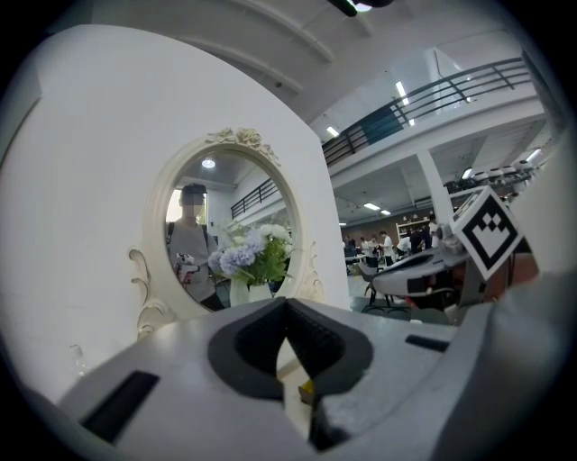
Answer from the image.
Given the spot at pixel (323, 264) and the spot at pixel (176, 214), return the one closer to the camera. Answer: Should be the spot at pixel (176, 214).
Given the spot at pixel (257, 175) and the spot at pixel (400, 216), return the one closer to the camera. Answer: Should be the spot at pixel (257, 175).
Given the spot at pixel (330, 327) and the spot at pixel (272, 149), return the one closer to the camera. Answer: Should be the spot at pixel (330, 327).
Let me check the distance from the spot at pixel (400, 216) to the spot at pixel (257, 175). Answer: Close to 6911mm.
How far away does the spot at pixel (305, 204) sit from the point where this was shot? Answer: Depth: 624mm.
Can you measure the spot at pixel (272, 149) to the spot at pixel (330, 327)? Answer: It's about 633mm.
Between the spot at pixel (323, 264) and the spot at pixel (176, 214), how far is it? Answer: They're about 613mm apart.
